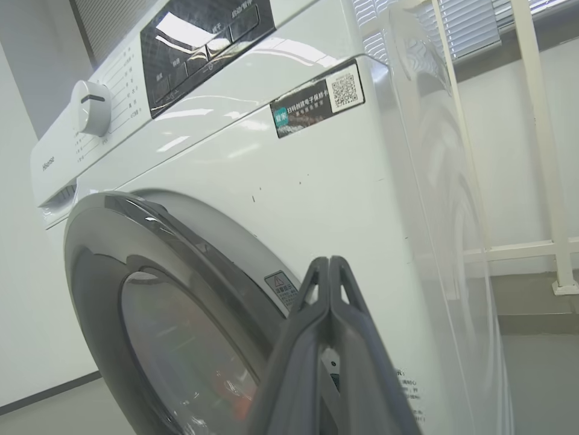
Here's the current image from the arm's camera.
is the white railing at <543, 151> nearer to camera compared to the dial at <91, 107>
no
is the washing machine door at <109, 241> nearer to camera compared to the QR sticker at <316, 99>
no
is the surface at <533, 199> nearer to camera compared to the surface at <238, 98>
no
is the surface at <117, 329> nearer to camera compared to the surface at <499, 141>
yes
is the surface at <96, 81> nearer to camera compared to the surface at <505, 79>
yes
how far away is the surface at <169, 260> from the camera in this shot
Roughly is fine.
22 centimetres
